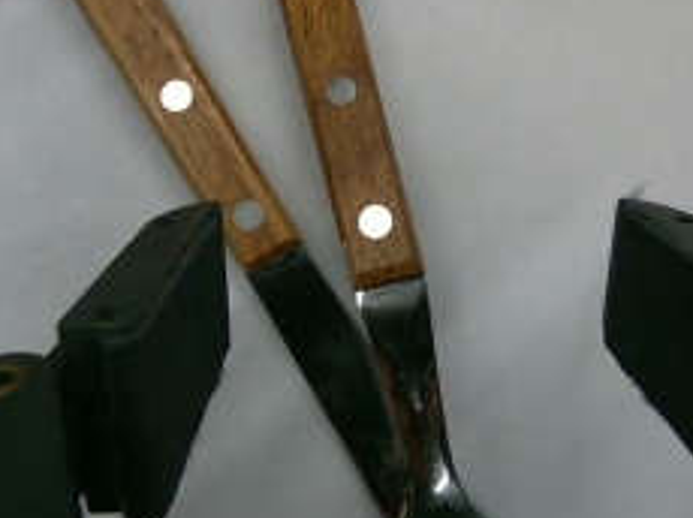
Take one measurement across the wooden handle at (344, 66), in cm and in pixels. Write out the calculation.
Actual span ≈ 1.3 cm
Endpoints: (302, 77), (369, 60)
Apparent span = √((369 − 302)² + (77 − 60)²) = 69 px
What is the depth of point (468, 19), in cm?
15.0
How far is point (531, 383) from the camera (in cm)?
13.4
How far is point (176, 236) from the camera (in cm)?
8.5
